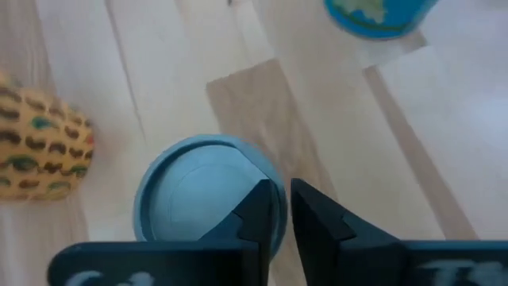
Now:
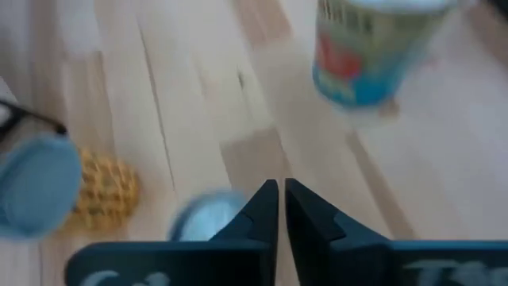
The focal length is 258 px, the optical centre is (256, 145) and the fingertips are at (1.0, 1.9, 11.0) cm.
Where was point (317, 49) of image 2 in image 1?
out of view
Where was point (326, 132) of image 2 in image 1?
[341, 66]
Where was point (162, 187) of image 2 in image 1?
[126, 136]
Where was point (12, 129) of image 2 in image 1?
out of view
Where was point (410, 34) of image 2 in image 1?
out of view
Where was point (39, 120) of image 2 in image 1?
out of view
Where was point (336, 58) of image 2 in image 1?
out of view
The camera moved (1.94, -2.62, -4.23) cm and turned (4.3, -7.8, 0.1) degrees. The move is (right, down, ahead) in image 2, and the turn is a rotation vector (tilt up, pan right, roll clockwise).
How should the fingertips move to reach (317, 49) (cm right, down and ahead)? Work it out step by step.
Match in image 1: out of view, so can't triangulate
Depth: about 17.0 cm
Right of the camera = (x - centre x) * depth / focal length = (317 - 256) * 17.0 / 258 = 4.0 cm
Down from the camera = (y - centre y) * depth / focal length = (49 - 145) * 17.0 / 258 = -6.3 cm
From the fingertips = (right, down, depth) - fingertips = (4.0, -6.3, 17.0) - (1.0, 1.9, 11.0) = (3.0, -8.2, 6.0) cm
Between the fingers? no
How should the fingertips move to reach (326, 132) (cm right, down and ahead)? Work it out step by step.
Match in image 1: (341, 66)
Lens distortion: small
Without the rotation = (341, 66) rotated by (-4.3, 7.8, -0.1) degrees = (380, 83)
Parallax in x = 380 - 326 = 54 px
Pixels from centre = 380 - 256 = 124 px
Depth = (focal length * move right - pixels from centre * move ahead) / parallax = (258 * 1.94 - 124 * (-4.23)) / 54 = (500.52 - (-524.52)) / 54 = 1025.04 / 54 = 19.0 cm
Right of the camera = (x - centre x) * depth / focal length = (326 - 256) * 19.0 / 258 = 5.2 cm
Down from the camera = (y - centre y) * depth / focal length = (132 - 145) * 19.0 / 258 = -1.0 cm
From the fingertips = (right, down, depth) - fingertips = (5.2, -1.0, 19.0) - (1.0, 1.9, 11.0) = (4.2, -2.9, 8.0) cm
Between the fingers? no
